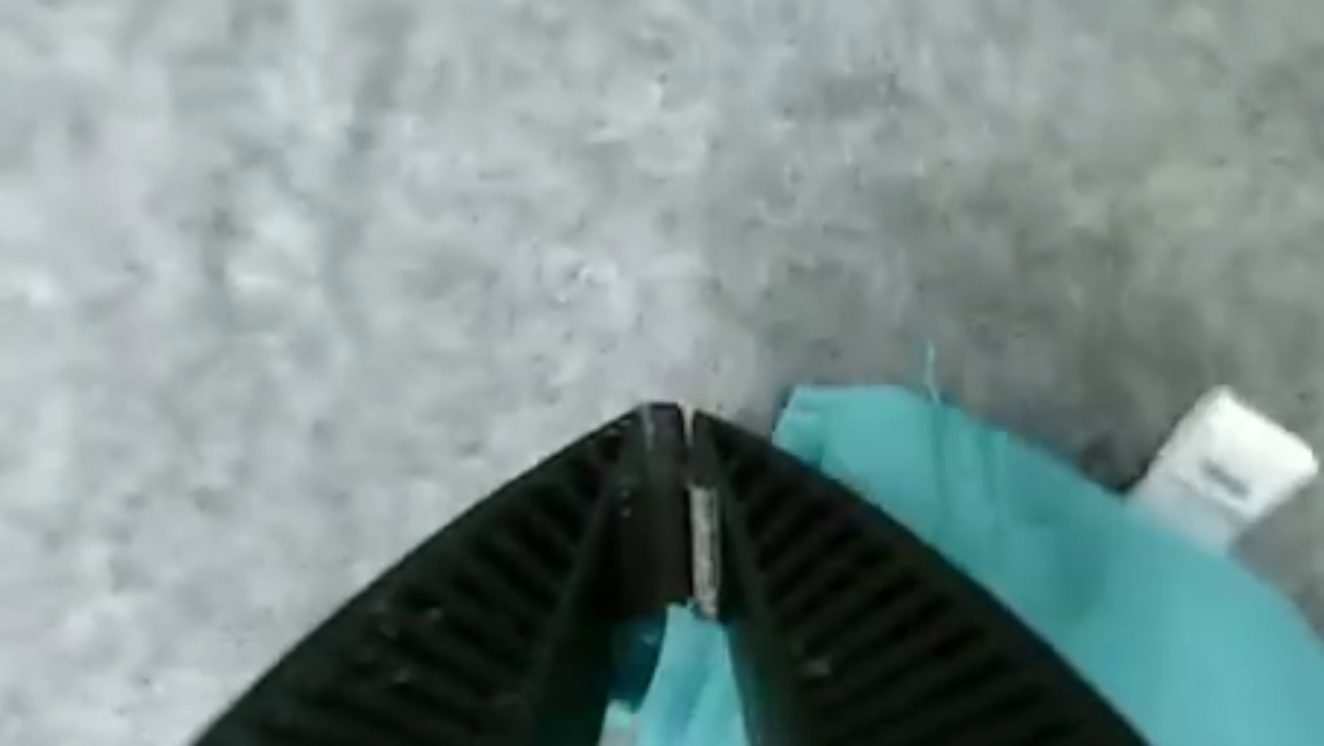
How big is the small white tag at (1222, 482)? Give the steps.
Real size ≈ 1.5 cm
Edge pixels: (1184, 533), (1270, 418)
Apparent size = √((1270 − 1184)² + (533 − 418)²) = 144 px
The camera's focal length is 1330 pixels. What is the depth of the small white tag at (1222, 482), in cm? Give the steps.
Distance from the camera = focal length × real size / apparent size = 1330 × 1.5 / 144 = 13.9 cm
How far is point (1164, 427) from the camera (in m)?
0.141
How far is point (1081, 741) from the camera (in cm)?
8.5
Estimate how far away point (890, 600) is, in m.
0.101
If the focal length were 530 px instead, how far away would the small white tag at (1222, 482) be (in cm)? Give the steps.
Distance from the camera = focal length × real size / apparent size = 530 × 1.5 / 144 = 5.5 cm
